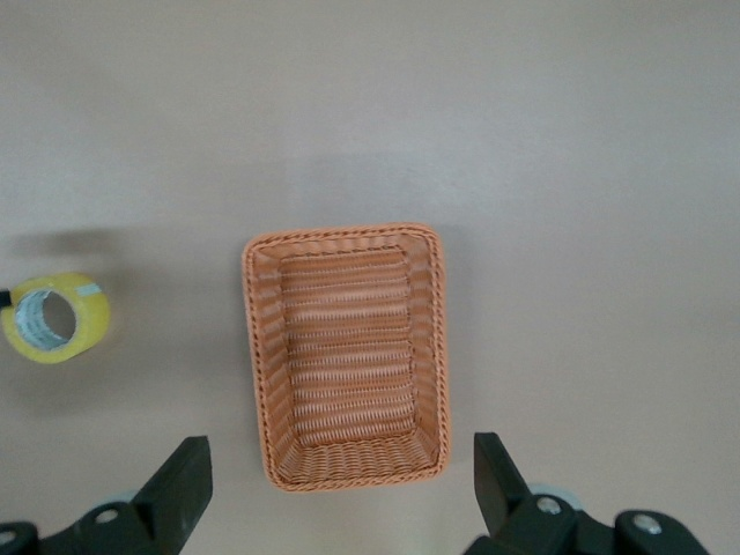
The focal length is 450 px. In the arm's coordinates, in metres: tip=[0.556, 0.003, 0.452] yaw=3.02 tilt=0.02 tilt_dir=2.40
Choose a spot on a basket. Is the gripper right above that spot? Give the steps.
Basket: pixel (345, 301)
Going straight down, the gripper lands at: (357, 283)
Error right in the image ≈ -0.016 m
Error up in the image ≈ -0.024 m
Image right, in the arm's axes = (cos(yaw), sin(yaw)) = (cos(3.02), sin(3.02)) = (-0.993, 0.121)
Image up, in the arm's axes = (-sin(yaw), cos(yaw)) = (-0.121, -0.993)
Move = error right × image right + error up × image up = -0.016 × (-0.993, 0.121) + (-0.024) × (-0.121, -0.993) = (0.019, 0.022) m
New position = tip + move = (0.556, 0.003) + (0.019, 0.022) = (0.575, 0.025) m
Length of the move = √(0.019² + 0.022²) = 0.029 m
Lined up (within 0.02 m)? 0.029 ≥ 0.02, so no
